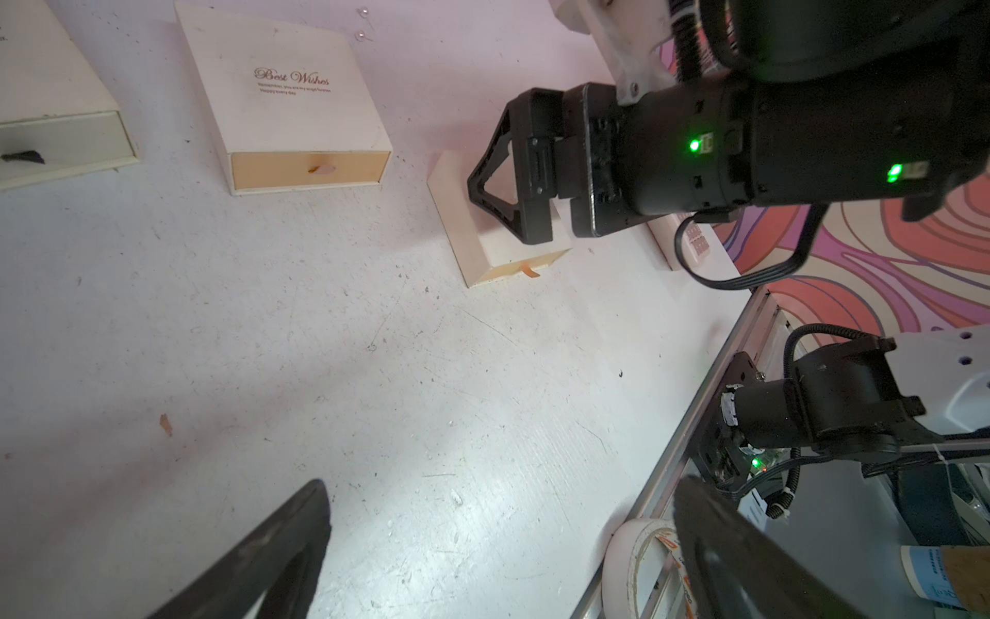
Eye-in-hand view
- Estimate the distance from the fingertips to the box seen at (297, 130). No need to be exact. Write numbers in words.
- eight inches
